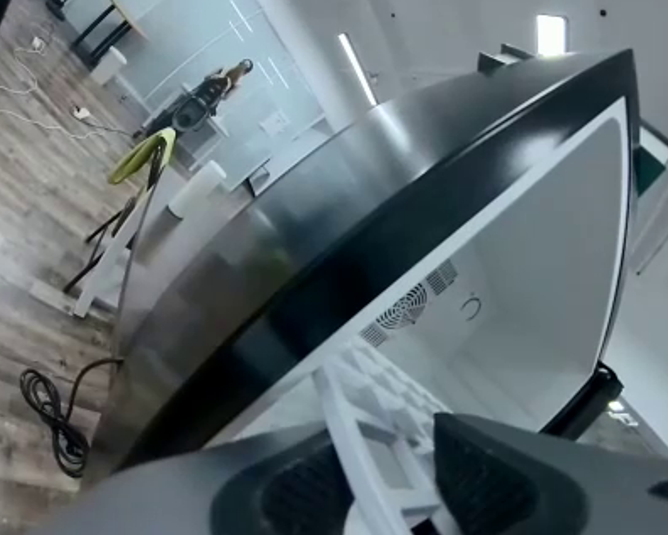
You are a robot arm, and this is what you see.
From the surface at <346, 439>, how far is the surface at <454, 459>? In mm, please. Leave out the unit. 41
How far does the surface at <454, 459> lie from the point of view of this shot? In mm, please. Leave out the unit. 69
The surface at <425, 201> is how far from the camera? In mm, please. Leave out the unit. 69
